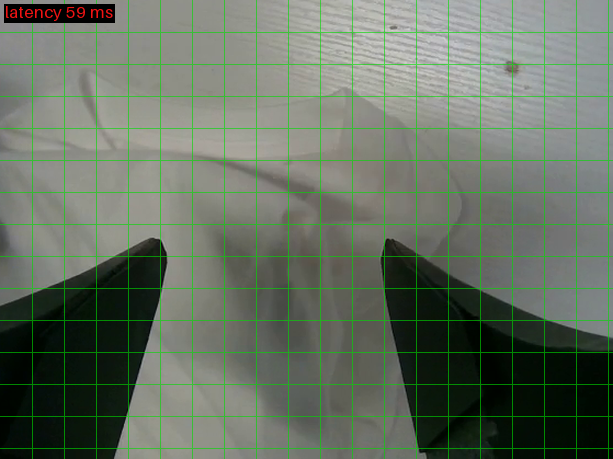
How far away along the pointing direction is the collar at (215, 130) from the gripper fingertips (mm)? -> 99 millimetres
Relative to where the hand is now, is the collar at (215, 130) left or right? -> Left
